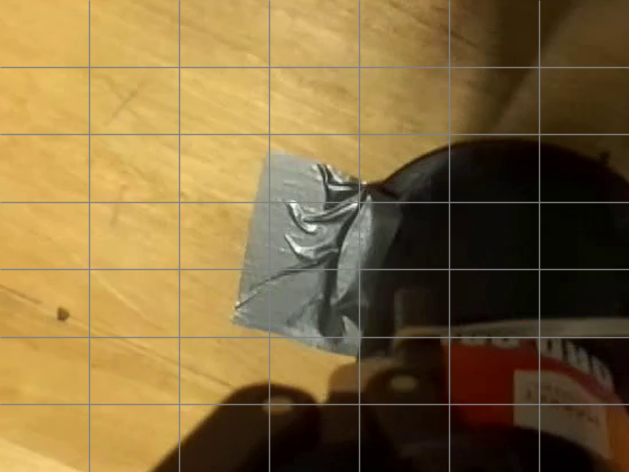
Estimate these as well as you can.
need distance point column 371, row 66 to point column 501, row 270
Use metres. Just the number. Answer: 0.072
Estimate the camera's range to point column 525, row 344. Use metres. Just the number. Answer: 0.151
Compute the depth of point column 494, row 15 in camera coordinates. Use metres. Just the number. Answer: 0.217
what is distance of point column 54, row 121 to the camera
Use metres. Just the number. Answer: 0.263
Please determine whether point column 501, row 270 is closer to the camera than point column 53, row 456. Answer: yes
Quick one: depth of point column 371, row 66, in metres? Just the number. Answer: 0.232
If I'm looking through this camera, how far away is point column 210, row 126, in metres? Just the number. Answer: 0.253
